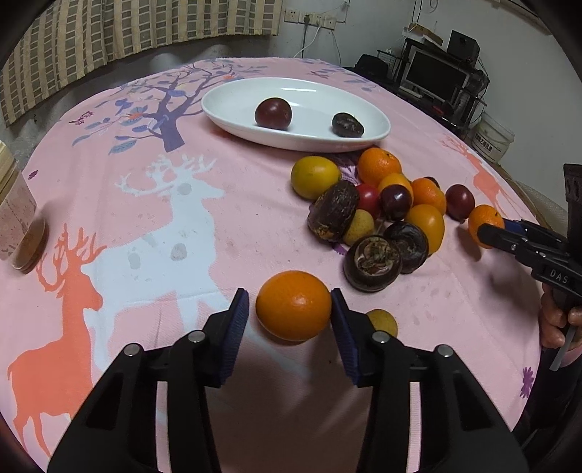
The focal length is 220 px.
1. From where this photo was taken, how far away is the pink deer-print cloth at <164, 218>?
158 millimetres
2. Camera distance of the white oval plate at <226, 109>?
269 millimetres
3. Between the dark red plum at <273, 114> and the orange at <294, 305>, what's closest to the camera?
the orange
